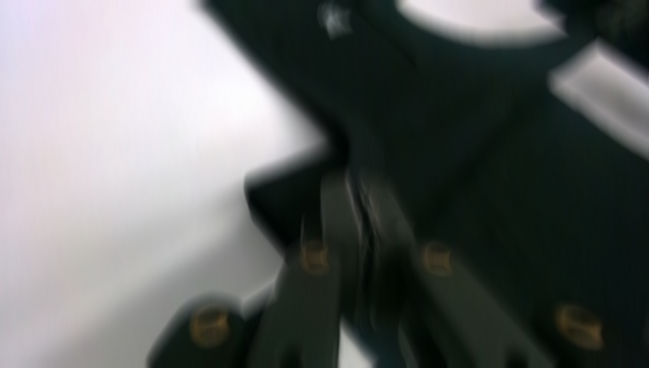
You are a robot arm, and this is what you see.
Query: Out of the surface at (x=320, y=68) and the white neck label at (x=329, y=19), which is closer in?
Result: The surface at (x=320, y=68)
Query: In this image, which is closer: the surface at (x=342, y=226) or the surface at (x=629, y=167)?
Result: The surface at (x=342, y=226)
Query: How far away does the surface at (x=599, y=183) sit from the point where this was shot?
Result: 28.7 centimetres
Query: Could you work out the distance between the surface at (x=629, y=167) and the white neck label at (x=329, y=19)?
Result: 31.8 centimetres
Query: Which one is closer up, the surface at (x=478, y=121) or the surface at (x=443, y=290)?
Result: The surface at (x=443, y=290)
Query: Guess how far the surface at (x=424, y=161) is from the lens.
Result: 22.8 centimetres
